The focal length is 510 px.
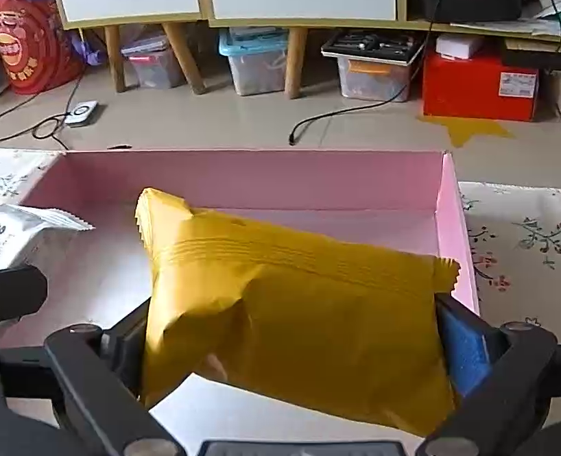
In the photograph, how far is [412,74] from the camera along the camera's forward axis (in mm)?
992

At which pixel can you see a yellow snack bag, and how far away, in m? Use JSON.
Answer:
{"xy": [298, 308], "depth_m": 0.112}

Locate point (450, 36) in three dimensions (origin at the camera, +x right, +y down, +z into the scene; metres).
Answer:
(0.324, -0.362, 0.886)

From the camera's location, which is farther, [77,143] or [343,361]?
[77,143]

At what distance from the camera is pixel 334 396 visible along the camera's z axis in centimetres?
11.5

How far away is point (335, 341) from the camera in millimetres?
112

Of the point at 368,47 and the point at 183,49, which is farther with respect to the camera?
the point at 183,49

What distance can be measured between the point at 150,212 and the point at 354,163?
0.18m

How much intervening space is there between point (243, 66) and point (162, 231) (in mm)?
1014

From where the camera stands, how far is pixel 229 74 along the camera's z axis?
1176 mm

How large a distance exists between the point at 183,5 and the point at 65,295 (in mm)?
845

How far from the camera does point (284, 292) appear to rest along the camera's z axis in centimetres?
11.2

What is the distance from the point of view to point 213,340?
0.11 m

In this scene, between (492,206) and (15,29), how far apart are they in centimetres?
131.1

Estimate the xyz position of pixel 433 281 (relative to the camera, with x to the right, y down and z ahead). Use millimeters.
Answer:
(38, 14, 122)

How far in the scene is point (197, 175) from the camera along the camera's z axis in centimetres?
31.3

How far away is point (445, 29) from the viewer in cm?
84.6

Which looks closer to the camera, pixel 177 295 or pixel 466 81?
pixel 177 295
